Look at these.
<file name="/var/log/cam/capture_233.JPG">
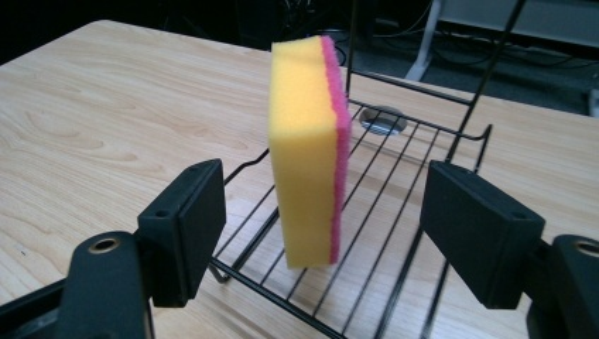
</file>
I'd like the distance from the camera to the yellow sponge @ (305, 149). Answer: Approximately 11.0 cm.
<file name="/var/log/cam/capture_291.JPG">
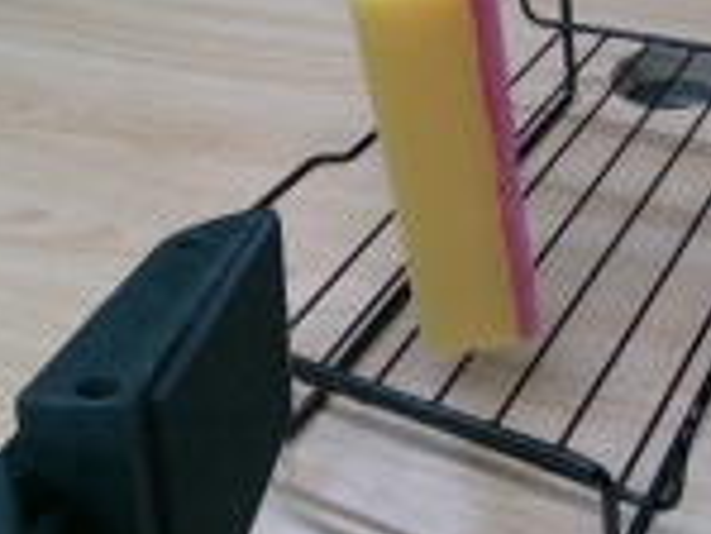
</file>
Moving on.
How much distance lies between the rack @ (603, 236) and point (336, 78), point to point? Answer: Roughly 16.3 cm in a straight line.
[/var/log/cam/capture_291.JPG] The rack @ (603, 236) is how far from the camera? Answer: The rack @ (603, 236) sits about 35.0 cm away.
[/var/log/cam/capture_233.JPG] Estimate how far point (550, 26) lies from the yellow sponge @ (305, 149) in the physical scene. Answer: Close to 152.6 cm.
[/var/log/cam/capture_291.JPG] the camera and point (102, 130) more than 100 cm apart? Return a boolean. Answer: false
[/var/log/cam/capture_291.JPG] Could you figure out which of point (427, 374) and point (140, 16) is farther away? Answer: Looks like point (140, 16).
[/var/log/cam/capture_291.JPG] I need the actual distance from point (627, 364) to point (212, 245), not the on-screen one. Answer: ~23.4 cm
